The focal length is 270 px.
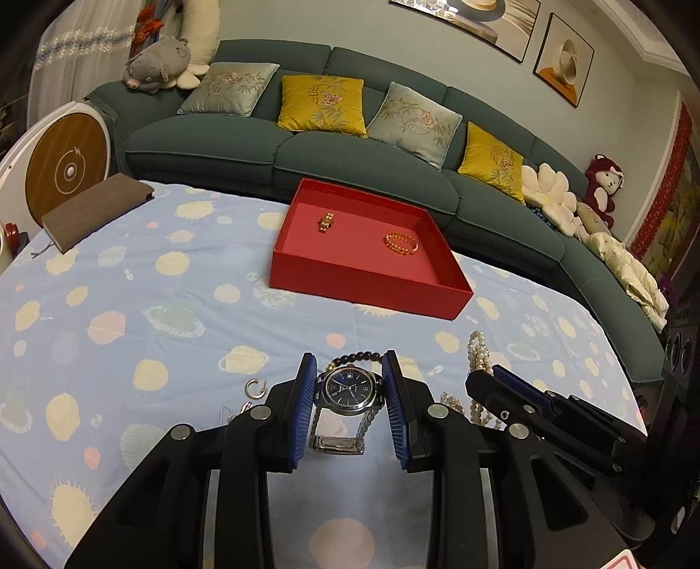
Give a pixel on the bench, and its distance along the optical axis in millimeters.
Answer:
[131,307], 209 millimeters

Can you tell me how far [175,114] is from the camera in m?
0.89

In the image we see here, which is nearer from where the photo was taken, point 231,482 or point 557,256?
point 231,482

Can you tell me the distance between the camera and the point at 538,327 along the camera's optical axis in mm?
392

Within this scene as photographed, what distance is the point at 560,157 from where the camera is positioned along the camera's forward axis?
52.10 inches

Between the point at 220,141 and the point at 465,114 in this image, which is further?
the point at 465,114

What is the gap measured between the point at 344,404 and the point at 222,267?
0.25 meters

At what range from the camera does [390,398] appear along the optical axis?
0.10 m

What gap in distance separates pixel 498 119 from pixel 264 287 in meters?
1.72

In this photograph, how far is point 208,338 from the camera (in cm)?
21.9

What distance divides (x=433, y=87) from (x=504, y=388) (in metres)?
1.65

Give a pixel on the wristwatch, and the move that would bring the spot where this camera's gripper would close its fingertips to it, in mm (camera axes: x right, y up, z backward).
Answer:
(349,391), offset (-1, -6, 20)

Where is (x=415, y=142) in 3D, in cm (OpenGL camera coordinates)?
(30.0, 71.3, -111.0)

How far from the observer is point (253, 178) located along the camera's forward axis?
2.814ft

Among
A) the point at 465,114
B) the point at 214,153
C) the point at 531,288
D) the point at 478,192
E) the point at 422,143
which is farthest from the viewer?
the point at 465,114

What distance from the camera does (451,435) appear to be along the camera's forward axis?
67mm

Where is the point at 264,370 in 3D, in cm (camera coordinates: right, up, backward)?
(-7.4, -6.5, -21.7)

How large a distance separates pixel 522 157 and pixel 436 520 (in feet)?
5.87

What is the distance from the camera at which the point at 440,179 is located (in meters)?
0.97
